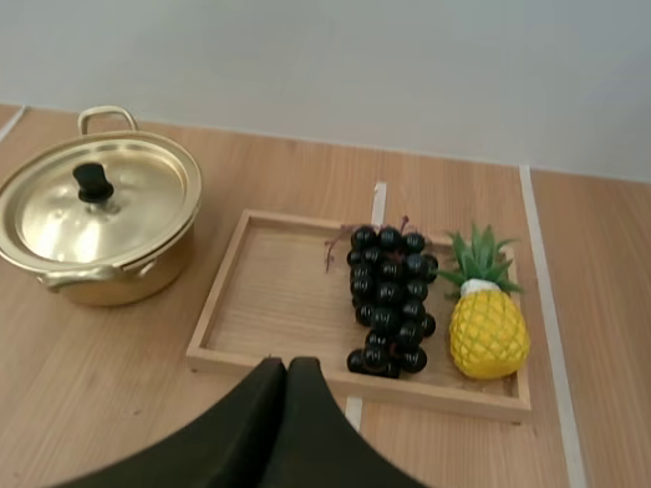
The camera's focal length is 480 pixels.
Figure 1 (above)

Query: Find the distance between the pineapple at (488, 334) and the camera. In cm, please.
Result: 33.9
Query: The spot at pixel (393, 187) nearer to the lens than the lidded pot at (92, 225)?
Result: Nope
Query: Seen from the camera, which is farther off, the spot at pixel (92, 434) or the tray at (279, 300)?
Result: tray at (279, 300)
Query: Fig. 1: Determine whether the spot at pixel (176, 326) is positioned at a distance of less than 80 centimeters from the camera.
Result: Yep
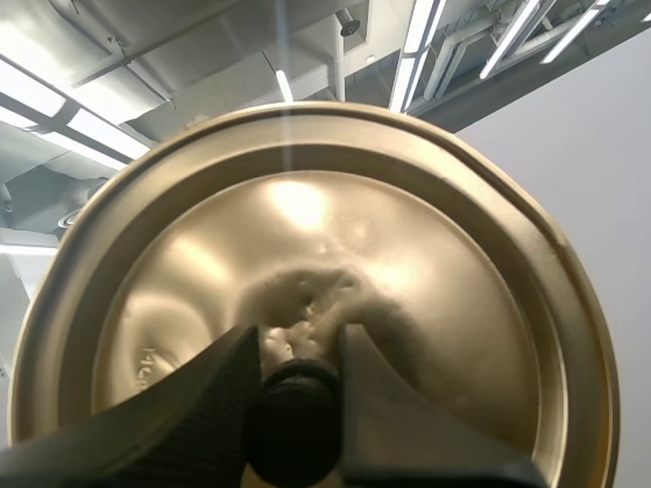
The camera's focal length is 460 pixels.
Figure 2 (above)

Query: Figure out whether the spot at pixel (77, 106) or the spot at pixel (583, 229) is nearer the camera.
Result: spot at pixel (583, 229)
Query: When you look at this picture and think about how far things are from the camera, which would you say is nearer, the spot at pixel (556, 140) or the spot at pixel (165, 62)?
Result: spot at pixel (556, 140)
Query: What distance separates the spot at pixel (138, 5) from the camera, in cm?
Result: 43.0
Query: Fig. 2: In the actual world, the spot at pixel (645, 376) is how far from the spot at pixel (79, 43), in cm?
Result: 56.7
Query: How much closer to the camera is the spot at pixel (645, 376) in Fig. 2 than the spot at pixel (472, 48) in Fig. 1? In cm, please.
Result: 16.0
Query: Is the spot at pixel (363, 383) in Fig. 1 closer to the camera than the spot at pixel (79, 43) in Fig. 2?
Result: Yep
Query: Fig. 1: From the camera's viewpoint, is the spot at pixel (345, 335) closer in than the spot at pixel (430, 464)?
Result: Nope
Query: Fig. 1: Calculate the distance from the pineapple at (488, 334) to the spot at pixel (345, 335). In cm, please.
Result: 11.7
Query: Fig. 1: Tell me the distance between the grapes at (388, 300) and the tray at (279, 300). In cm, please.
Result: 10.4
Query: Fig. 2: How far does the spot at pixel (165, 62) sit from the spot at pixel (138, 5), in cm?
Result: 6.8
